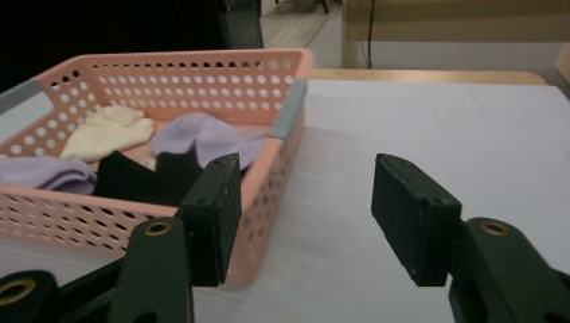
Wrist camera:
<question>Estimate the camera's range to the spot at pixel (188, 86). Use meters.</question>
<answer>0.333 m</answer>
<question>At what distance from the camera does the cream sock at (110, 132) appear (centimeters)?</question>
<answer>33.3 cm</answer>
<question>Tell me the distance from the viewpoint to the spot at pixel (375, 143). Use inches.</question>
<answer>11.4 in</answer>
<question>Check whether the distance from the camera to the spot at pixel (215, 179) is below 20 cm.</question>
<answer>yes</answer>
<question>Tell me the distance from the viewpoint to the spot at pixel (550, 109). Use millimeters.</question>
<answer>298 mm</answer>
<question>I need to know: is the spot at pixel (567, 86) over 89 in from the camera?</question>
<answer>no</answer>
